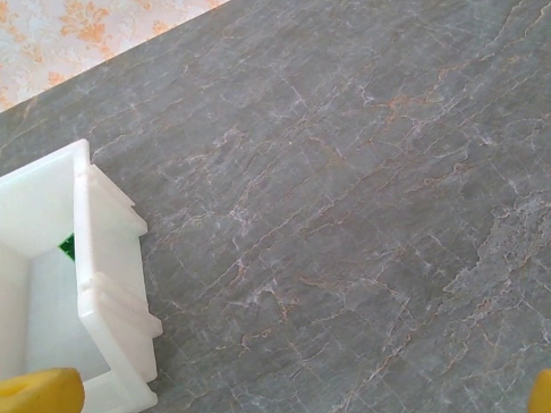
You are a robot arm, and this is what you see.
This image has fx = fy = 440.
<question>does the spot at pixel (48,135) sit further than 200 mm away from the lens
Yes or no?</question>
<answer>yes</answer>
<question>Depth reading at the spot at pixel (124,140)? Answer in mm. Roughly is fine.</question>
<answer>440</answer>
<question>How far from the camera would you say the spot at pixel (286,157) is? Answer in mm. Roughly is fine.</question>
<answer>357</answer>
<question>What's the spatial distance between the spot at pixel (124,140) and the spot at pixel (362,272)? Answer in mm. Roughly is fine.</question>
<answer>278</answer>
